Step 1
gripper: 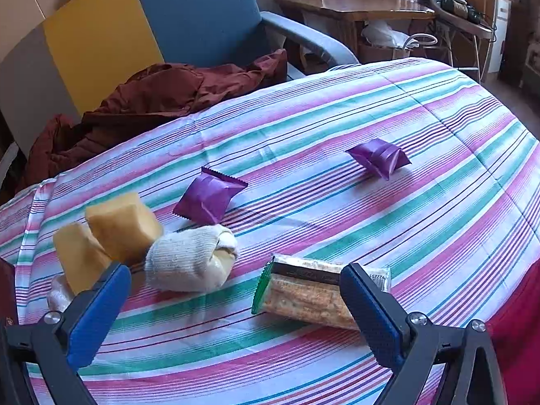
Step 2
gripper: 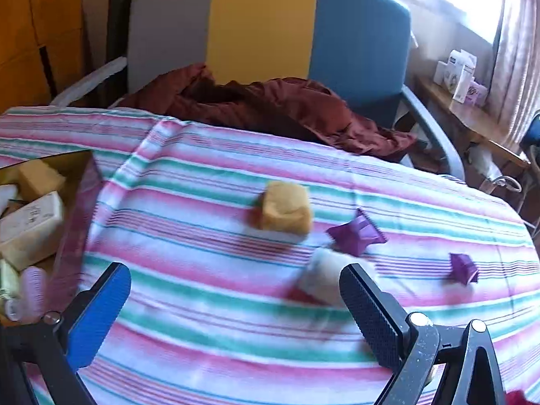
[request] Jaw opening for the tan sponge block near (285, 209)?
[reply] 5.5 centimeters
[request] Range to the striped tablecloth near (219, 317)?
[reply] 21.8 centimeters
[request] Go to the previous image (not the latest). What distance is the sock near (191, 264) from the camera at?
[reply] 18.5 centimeters
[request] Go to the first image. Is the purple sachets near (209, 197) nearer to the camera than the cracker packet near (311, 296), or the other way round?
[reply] the cracker packet
